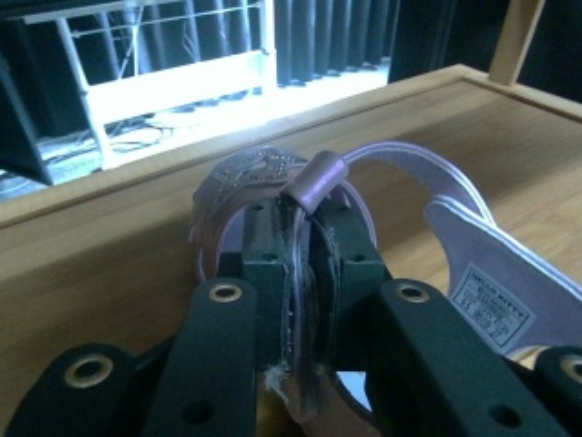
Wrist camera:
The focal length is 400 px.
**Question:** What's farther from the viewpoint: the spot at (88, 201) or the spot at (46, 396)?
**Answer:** the spot at (88, 201)

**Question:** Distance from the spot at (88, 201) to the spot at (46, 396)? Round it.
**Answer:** about 19 cm

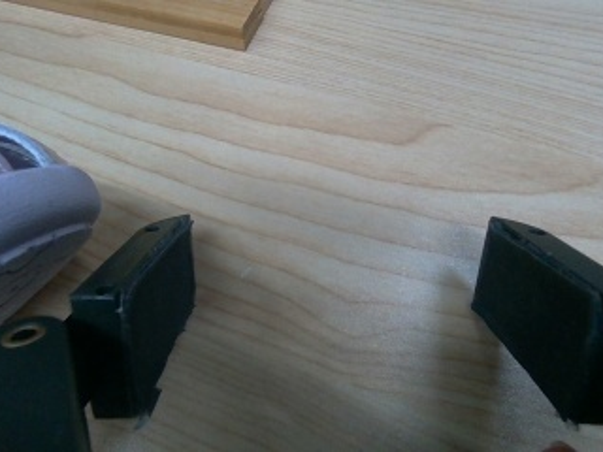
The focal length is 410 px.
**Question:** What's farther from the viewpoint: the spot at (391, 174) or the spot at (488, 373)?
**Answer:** the spot at (391, 174)

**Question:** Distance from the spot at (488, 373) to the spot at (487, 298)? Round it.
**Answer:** about 2 cm

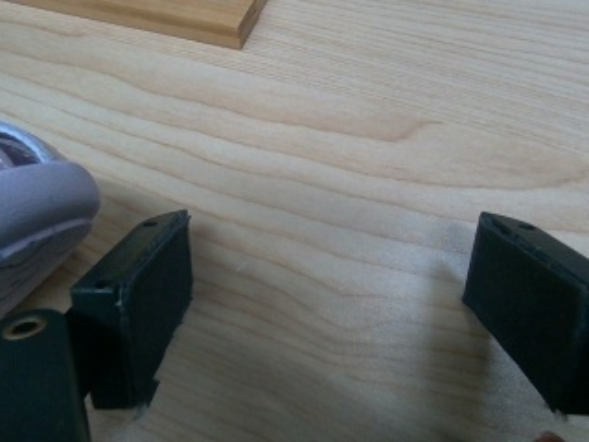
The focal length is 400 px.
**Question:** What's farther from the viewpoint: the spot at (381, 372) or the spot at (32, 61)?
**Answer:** the spot at (32, 61)

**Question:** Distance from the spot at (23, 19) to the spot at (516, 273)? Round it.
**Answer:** about 19 cm

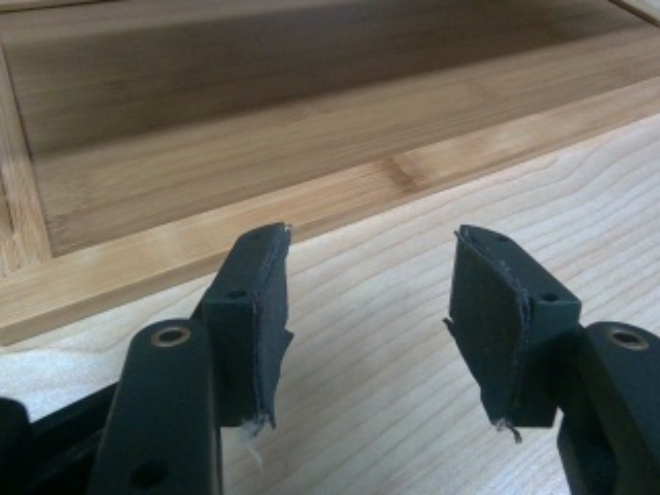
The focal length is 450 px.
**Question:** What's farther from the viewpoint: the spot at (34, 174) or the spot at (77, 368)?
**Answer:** the spot at (34, 174)

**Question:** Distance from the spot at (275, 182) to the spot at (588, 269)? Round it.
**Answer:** about 13 cm

